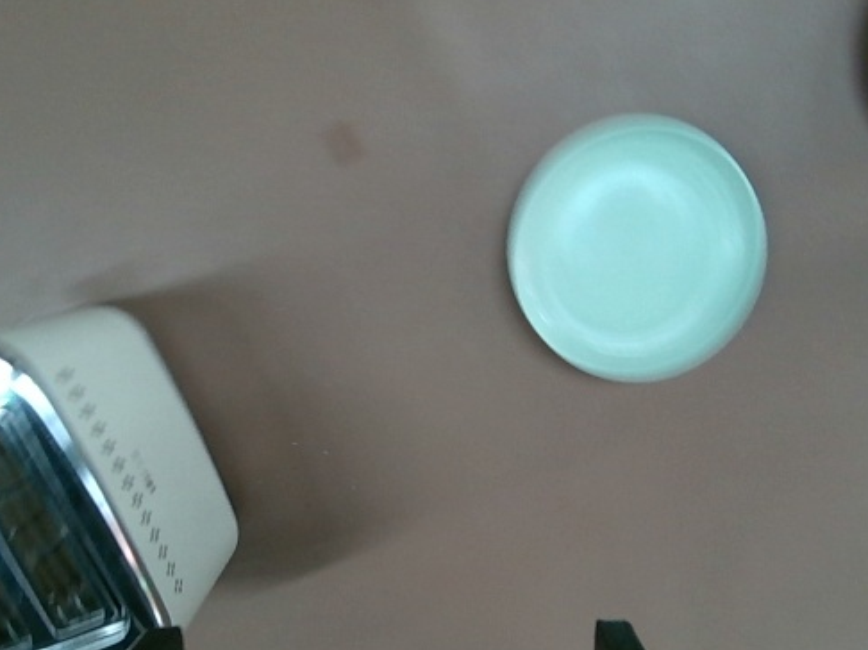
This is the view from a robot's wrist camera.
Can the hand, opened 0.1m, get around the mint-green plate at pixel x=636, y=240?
no

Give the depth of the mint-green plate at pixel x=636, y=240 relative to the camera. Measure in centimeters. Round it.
56cm

